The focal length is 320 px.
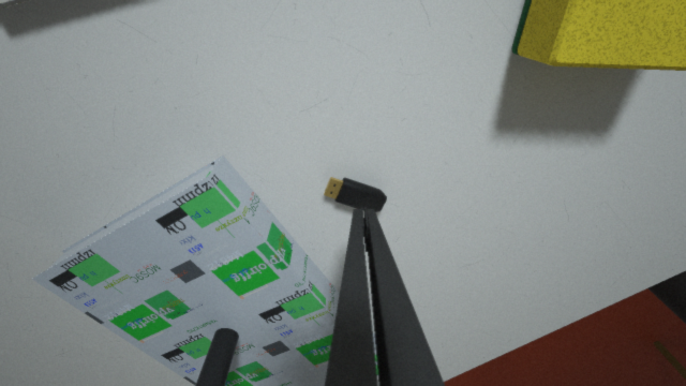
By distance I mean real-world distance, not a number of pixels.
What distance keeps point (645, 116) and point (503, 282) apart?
0.156 meters

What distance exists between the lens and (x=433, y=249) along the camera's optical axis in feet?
0.841

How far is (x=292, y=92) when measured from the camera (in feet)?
0.625

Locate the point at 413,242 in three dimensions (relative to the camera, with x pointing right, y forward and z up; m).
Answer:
(0.056, 0.252, -0.039)

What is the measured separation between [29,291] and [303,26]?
0.321m

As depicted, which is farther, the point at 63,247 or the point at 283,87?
the point at 63,247

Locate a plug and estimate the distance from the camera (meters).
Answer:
(355,194), 0.217 meters

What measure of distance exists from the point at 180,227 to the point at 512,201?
0.231m

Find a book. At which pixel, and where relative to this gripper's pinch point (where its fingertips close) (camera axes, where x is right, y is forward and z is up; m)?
(205, 283), offset (-0.111, 0.054, -0.051)

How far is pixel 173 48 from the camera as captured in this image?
0.177 meters

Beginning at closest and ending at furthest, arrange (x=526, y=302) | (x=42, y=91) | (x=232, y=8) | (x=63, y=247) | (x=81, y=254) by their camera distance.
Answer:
(x=232, y=8)
(x=42, y=91)
(x=81, y=254)
(x=63, y=247)
(x=526, y=302)

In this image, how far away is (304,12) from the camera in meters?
0.169

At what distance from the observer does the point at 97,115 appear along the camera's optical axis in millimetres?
196

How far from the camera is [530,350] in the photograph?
5.885 ft

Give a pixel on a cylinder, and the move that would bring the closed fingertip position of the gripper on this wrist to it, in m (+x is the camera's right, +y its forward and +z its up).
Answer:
(219, 358), offset (-0.103, 0.059, -0.108)

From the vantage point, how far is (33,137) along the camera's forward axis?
0.667 feet

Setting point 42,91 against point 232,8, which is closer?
point 232,8

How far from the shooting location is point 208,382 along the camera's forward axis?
22.1cm

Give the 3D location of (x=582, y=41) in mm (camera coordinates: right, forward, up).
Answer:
(106, 141, 67)
